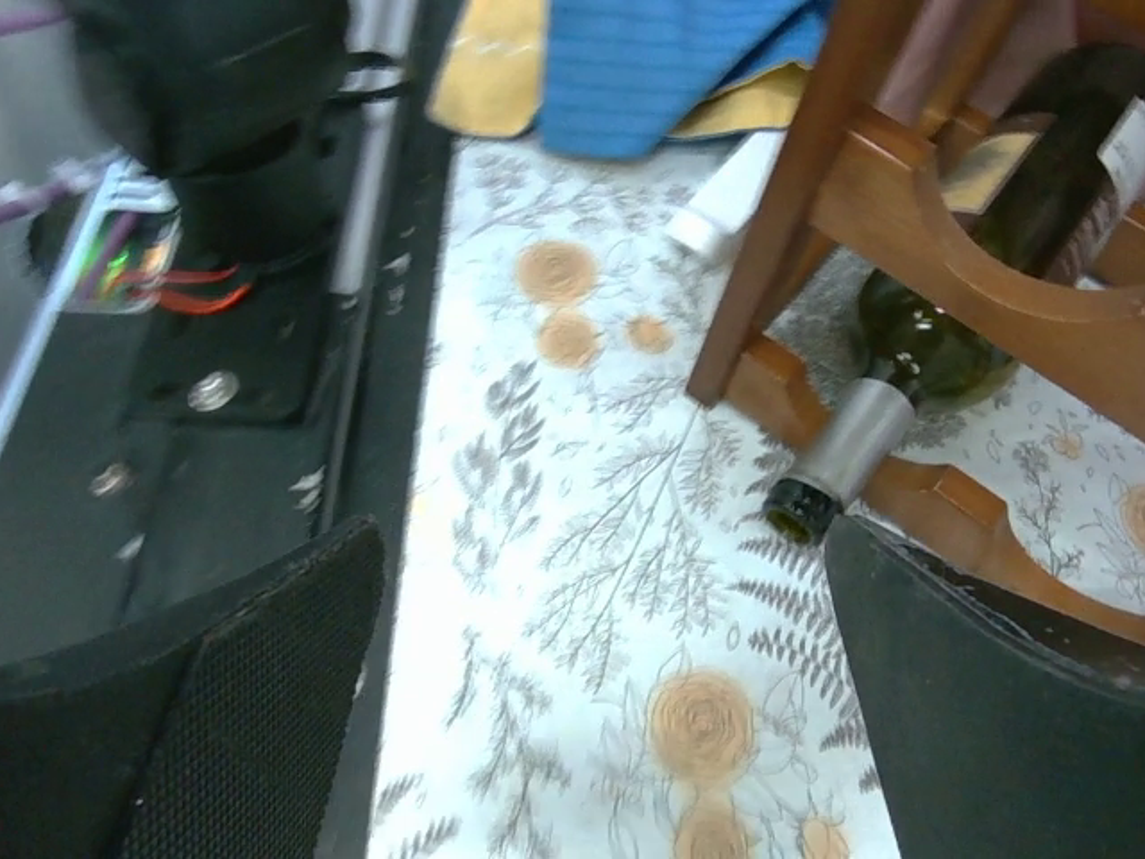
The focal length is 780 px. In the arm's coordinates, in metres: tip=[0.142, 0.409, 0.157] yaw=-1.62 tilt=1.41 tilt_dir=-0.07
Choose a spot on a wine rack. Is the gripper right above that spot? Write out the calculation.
Wine rack: pixel (1133, 344)
Spot straight below the gripper: (556, 701)
Error right in the picture ≈ 0.143 m
Error up in the picture ≈ 0.066 m
Picture right, in the arm's axes = (cos(yaw), sin(yaw)) = (cos(-1.62), sin(-1.62)) = (-0.049, -0.999)
Picture up, in the arm's axes = (-sin(yaw), cos(yaw)) = (0.999, -0.049)
Move = error right × picture right + error up × picture up = 0.143 × (-0.049, -0.999) + 0.066 × (0.999, -0.049) = (0.059, -0.146) m
New position = tip + move = (0.142, 0.409) + (0.059, -0.146) = (0.201, 0.263) m
Length of the move = √(0.059² + (-0.146)²) = 0.157 m
Lined up (within 0.02 m)? 0.157 ≥ 0.02, so no
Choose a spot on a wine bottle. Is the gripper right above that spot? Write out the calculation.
Wine bottle: pixel (1043, 187)
Spot straight below the gripper: (556, 701)
Error right in the picture ≈ 0.185 m
Error up in the picture ≈ 0.186 m
Picture right, in the arm's axes = (cos(yaw), sin(yaw)) = (cos(-1.62), sin(-1.62)) = (-0.049, -0.999)
Picture up, in the arm's axes = (-sin(yaw), cos(yaw)) = (0.999, -0.049)
Move = error right × picture right + error up × picture up = 0.185 × (-0.049, -0.999) + 0.186 × (0.999, -0.049) = (0.177, -0.194) m
New position = tip + move = (0.142, 0.409) + (0.177, -0.194) = (0.319, 0.215) m
Length of the move = √(0.177² + (-0.194)²) = 0.263 m
Lined up (within 0.02 m)? 0.263 ≥ 0.02, so no
